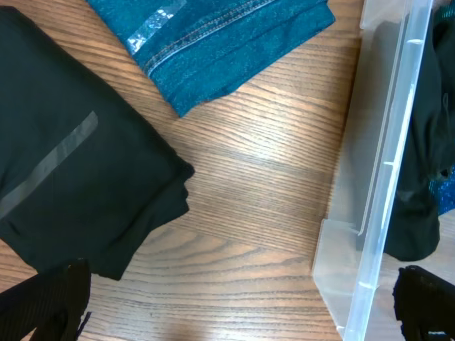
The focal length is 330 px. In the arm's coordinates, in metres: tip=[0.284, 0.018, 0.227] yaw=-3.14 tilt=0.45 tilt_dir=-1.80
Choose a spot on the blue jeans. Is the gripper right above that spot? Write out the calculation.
Blue jeans: at (205, 31)
Going straight down, the gripper lands at: (218, 191)
Error right in the picture ~ -0.015 m
Error up in the picture ~ 0.144 m
Picture right, in the arm's axes = (cos(yaw), sin(yaw)) = (cos(-3.14), sin(-3.14)) = (-1.000, -0.002)
Picture up, in the arm's axes = (-sin(yaw), cos(yaw)) = (0.002, -1.000)
Move = error right * picture right + error up * picture up = -0.015 * (-1.000, -0.002) + 0.144 * (0.002, -1.000) = (0.015, -0.144) m
Target = tip + move = (0.284, 0.018) + (0.015, -0.144) = (0.299, -0.126) m
Distance to move = sqrt(0.015**2 + (-0.144)**2) = 0.145 m
Lined up (within 0.02 m)? 0.145 >= 0.02, so no
